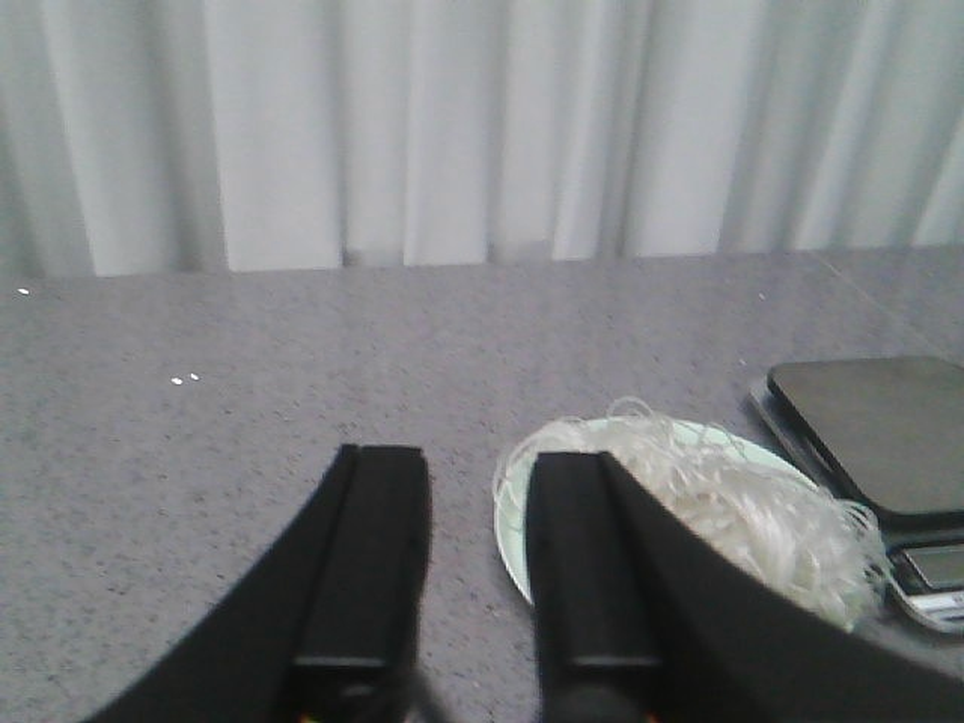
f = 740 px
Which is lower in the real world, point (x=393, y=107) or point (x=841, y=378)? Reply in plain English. It's point (x=841, y=378).
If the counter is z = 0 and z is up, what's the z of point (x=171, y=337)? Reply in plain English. Its height is 0.0 centimeters.
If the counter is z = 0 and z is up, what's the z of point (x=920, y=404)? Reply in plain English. Its height is 3.7 centimeters.
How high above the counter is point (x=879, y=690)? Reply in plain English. Its height is 24.6 centimeters.
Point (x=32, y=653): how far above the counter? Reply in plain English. It's 0.0 centimeters up.
